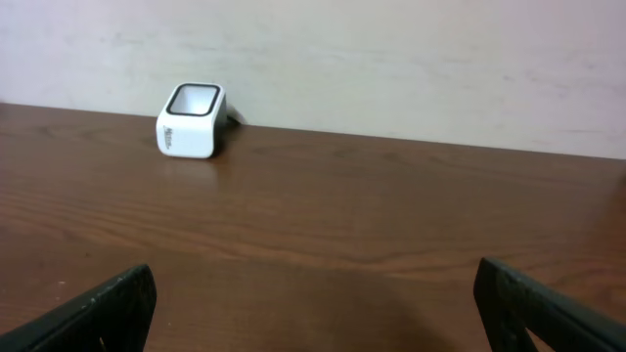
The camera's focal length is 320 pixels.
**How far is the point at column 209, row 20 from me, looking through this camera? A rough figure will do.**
roughly 54 centimeters

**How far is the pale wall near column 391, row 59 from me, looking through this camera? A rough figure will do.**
roughly 54 centimeters

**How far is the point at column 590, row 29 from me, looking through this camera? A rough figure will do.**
roughly 49 centimeters

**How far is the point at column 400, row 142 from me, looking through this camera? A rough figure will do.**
roughly 59 centimeters

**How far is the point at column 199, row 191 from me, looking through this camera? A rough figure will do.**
roughly 42 centimeters

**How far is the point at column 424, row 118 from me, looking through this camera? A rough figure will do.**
roughly 58 centimeters

